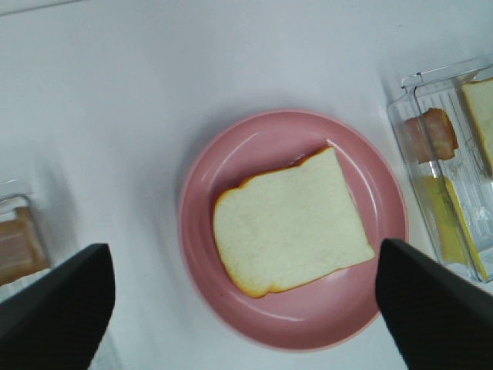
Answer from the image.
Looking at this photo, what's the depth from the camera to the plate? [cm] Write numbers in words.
Thirty-four centimetres
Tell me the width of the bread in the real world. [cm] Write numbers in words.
Thirteen centimetres
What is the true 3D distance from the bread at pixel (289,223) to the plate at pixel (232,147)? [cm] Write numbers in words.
Eight centimetres
